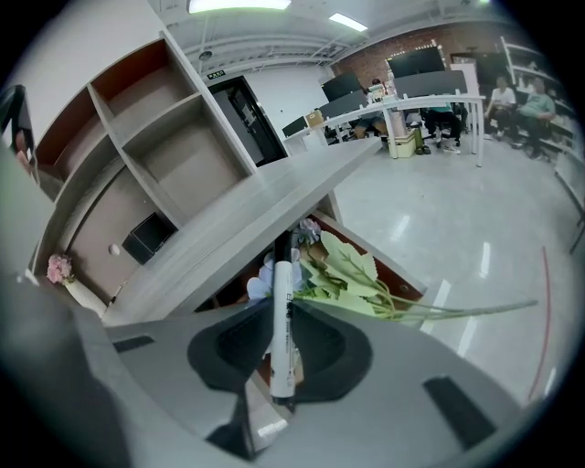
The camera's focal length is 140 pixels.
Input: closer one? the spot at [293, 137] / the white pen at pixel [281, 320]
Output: I'd say the white pen at pixel [281, 320].
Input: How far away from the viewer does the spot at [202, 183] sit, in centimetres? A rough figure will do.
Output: Roughly 43 cm.
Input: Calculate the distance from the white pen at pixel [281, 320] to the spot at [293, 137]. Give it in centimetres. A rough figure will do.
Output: Roughly 354 cm in a straight line.
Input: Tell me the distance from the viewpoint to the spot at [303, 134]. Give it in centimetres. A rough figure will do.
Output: Looks like 257 cm.
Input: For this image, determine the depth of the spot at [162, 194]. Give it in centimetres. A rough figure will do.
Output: Somewhere near 36 cm.
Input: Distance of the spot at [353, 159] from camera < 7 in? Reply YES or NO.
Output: YES
